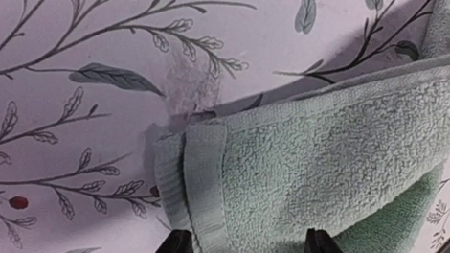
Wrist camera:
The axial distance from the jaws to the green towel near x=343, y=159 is 1.6 in.
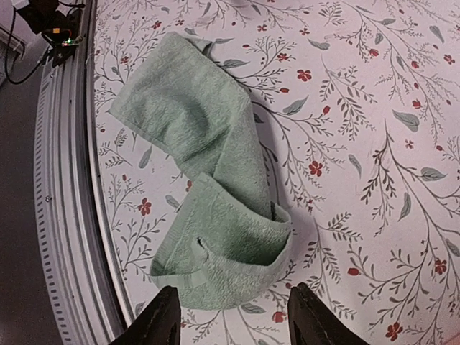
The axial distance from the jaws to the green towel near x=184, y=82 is 8.9 in.
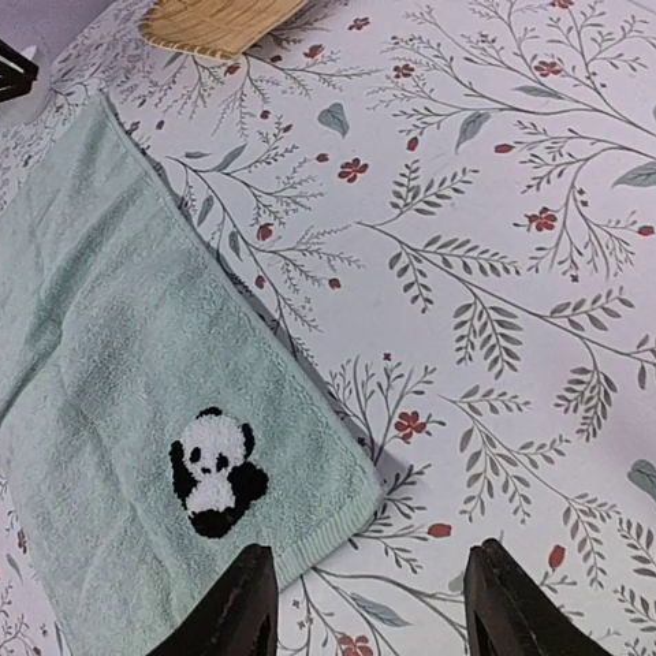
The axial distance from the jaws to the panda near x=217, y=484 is 4.0 in.
